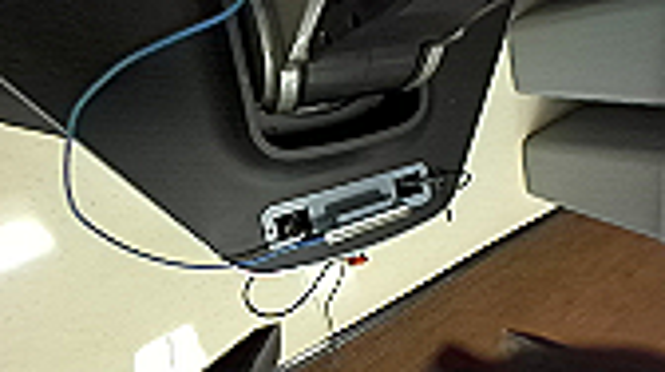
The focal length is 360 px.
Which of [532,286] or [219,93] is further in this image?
[532,286]

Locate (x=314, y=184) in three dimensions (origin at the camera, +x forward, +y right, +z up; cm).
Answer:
(40.2, -2.0, 0.2)

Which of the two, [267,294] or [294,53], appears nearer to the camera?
[294,53]

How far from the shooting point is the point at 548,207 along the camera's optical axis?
1137 millimetres

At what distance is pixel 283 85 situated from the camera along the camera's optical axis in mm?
302

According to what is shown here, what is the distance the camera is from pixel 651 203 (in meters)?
0.79

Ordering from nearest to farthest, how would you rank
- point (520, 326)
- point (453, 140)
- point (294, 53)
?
point (294, 53)
point (453, 140)
point (520, 326)

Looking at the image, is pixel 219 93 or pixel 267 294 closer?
pixel 219 93

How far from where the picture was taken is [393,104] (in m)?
0.45

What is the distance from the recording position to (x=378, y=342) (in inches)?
38.54

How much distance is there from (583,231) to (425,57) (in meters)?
1.23

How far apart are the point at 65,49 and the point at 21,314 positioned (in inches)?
22.41

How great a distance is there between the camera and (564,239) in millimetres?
1218

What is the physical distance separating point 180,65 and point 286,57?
0.11 meters

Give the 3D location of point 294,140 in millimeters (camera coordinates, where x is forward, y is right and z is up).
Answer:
(399, -42, 51)

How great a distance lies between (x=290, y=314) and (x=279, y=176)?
0.56 m

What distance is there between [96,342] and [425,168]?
2.285 feet

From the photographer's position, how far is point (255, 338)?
11.4 centimetres

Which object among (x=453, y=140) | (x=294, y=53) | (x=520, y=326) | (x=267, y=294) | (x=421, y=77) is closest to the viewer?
(x=294, y=53)

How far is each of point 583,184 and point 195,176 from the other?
942mm

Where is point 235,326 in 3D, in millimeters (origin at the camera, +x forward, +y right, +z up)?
(798, -215, -313)

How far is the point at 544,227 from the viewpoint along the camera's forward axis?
1159mm

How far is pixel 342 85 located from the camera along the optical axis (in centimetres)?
33.0
